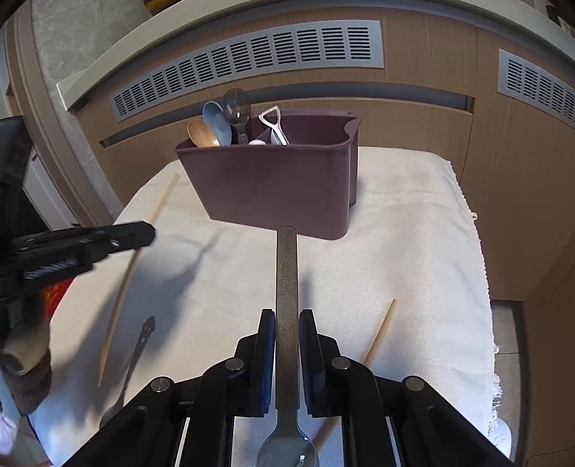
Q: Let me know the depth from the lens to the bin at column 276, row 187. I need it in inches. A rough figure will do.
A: Around 8 in
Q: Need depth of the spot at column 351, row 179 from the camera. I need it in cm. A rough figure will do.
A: Around 23 cm
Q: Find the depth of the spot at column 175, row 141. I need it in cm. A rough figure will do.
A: Around 47 cm
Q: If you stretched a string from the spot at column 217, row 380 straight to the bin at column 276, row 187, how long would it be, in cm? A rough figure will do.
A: Around 17 cm
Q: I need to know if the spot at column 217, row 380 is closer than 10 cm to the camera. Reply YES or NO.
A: YES
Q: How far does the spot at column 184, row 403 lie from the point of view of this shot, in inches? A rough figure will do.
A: Around 2 in
